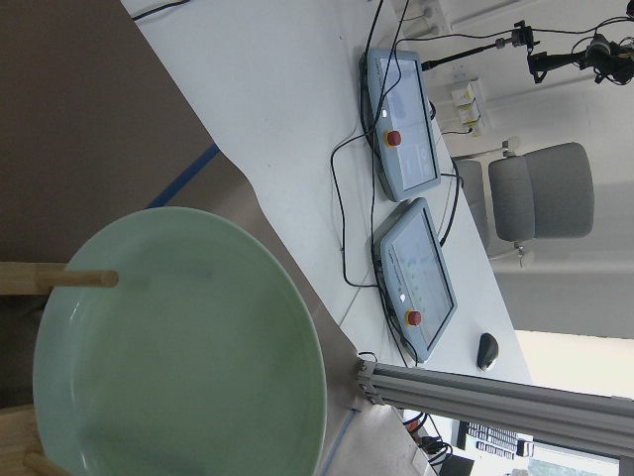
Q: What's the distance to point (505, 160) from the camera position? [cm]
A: ~219.8 centimeters.
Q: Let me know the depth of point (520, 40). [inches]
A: ~40.2 inches.
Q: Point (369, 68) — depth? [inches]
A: ~33.5 inches.
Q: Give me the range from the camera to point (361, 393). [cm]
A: ~64.7 centimeters.
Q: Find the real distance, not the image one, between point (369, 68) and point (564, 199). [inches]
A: ~65.3 inches.
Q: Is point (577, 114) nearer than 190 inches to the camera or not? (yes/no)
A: Yes.
